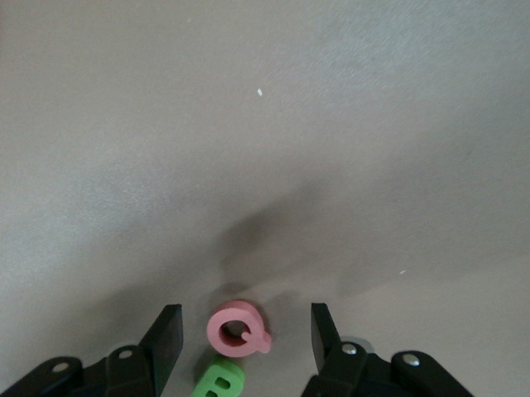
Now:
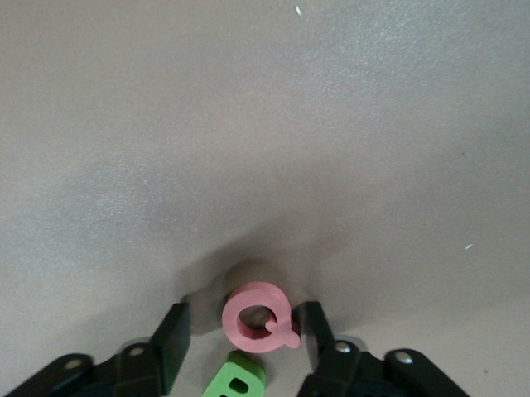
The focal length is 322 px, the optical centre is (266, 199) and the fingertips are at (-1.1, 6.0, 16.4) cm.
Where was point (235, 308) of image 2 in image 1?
[218, 321]
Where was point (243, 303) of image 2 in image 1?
[224, 317]
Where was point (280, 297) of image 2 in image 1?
[253, 314]
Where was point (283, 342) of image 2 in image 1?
[256, 349]
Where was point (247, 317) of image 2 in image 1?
[228, 329]
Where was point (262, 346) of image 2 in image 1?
[239, 351]
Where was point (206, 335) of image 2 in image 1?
[195, 342]
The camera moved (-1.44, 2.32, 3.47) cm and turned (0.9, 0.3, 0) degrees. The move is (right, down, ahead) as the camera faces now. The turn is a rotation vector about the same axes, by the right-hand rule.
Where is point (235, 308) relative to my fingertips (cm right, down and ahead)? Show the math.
Match in image 1: (218, 321)
Lens distortion: small
Corrected for the turn = (218, 321) rotated by (-0.9, -0.3, 0) degrees = (216, 327)
Parallax in x = 216 - 235 = -19 px
Pixels from centre = 216 - 266 = -50 px
Depth = (focal length * move right - pixels from centre * move ahead) / parallax = (322 * (-1.44) - (-50) * 3.47) / (-19) = (-463.68 - (-173.5)) / (-19) = -290.18 / (-19) = 15.3 cm
Right of the camera = (x - centre x) * depth / focal length = (235 - 266) * 15.3 / 322 = -1.5 cm
Down from the camera = (y - centre y) * depth / focal length = (308 - 199) * 15.3 / 322 = 5.2 cm
Offset = (right, down, depth) - fingertips = (-1.5, 5.2, 15.3) - (-1.1, 6.0, 16.4) = (-0.4, -0.8, -1.1) cm
Between the fingers? yes
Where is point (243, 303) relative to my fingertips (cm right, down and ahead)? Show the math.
Match in image 1: (224, 317)
Lens distortion: small
Corrected for the turn = (224, 317) rotated by (-0.9, -0.3, 0) degrees = (222, 323)
Parallax in x = 222 - 243 = -21 px
Pixels from centre = 222 - 266 = -44 px
Depth = (focal length * move right - pixels from centre * move ahead) / parallax = (322 * (-1.44) - (-44) * 3.47) / (-21) = (-463.68 - (-152.68)) / (-21) = -311 / (-21) = 14.8 cm
Right of the camera = (x - centre x) * depth / focal length = (243 - 266) * 14.8 / 322 = -1.1 cm
Down from the camera = (y - centre y) * depth / focal length = (303 - 199) * 14.8 / 322 = 4.8 cm
Offset = (right, down, depth) - fingertips = (-1.1, 4.8, 14.8) - (-1.1, 6.0, 16.4) = (0.0, -1.2, -1.6) cm
Between the fingers? maybe
